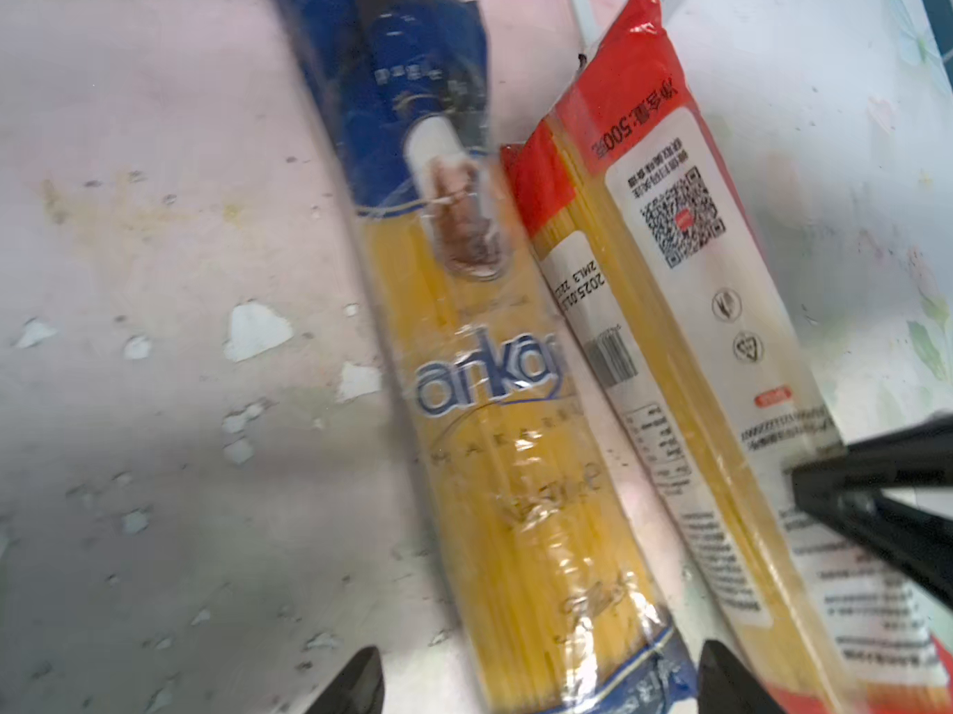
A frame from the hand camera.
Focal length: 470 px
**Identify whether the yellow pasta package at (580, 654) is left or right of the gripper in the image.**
right

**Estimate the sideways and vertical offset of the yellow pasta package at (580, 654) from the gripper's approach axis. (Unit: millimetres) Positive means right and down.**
12, 46

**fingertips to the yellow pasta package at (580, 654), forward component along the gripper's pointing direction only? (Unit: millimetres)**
31

